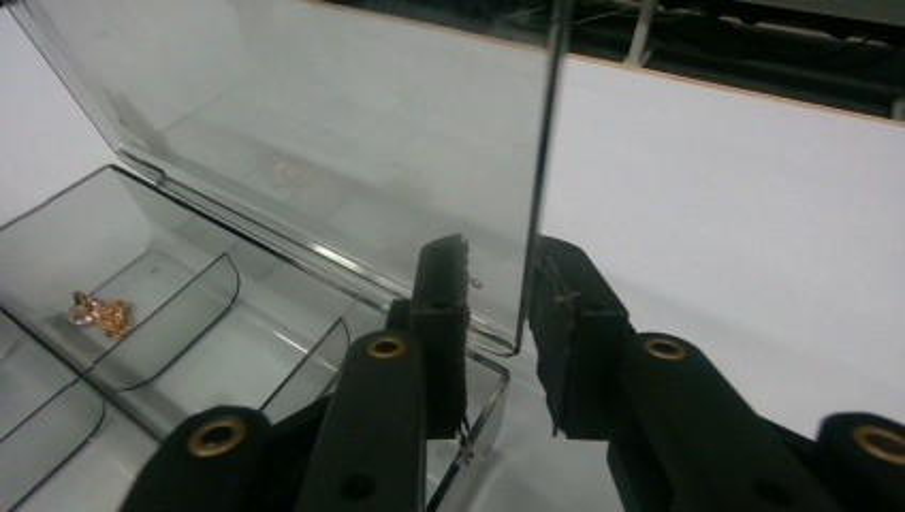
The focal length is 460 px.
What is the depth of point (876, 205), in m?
0.227
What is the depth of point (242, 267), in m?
0.184
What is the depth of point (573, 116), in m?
0.285
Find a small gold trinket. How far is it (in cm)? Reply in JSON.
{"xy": [105, 314], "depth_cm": 18.7}
